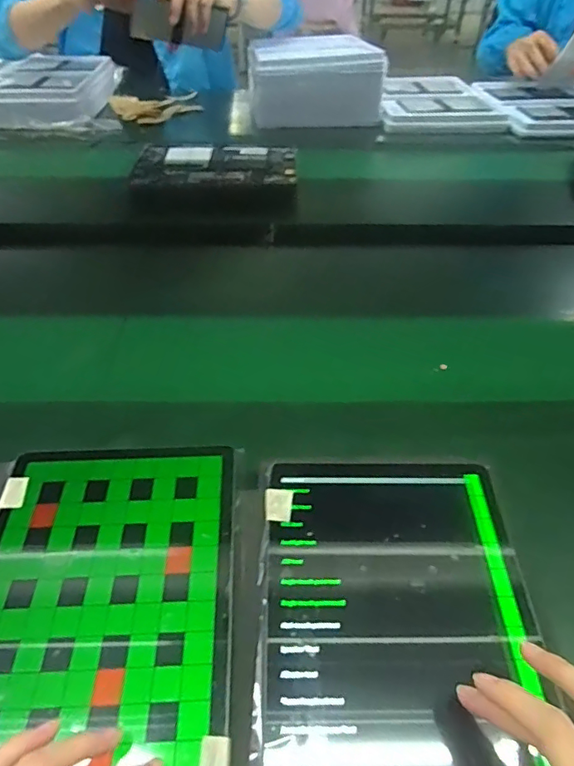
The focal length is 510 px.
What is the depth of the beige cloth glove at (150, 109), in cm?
107.1
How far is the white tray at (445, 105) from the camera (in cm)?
104.8
